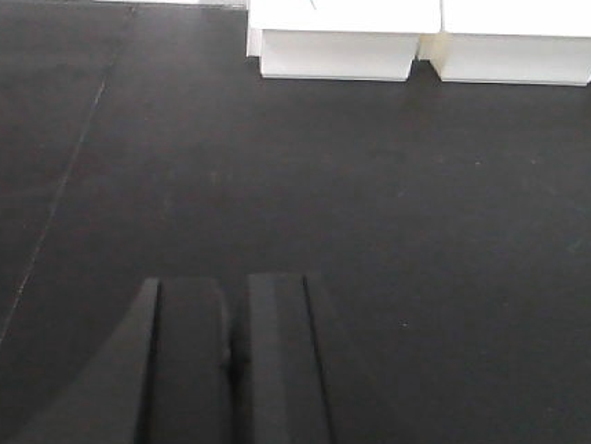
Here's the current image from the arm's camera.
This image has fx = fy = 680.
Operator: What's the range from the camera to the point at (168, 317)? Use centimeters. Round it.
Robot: Close to 10 centimeters.
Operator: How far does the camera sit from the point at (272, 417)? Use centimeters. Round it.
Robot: 8 centimeters, roughly.
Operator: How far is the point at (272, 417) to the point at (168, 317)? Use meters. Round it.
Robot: Best guess: 0.03 meters.
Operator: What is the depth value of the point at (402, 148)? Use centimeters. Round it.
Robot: 50 centimeters from the camera.
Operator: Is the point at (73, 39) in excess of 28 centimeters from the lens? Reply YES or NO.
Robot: YES.
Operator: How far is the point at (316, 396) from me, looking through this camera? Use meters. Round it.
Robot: Around 0.09 meters.
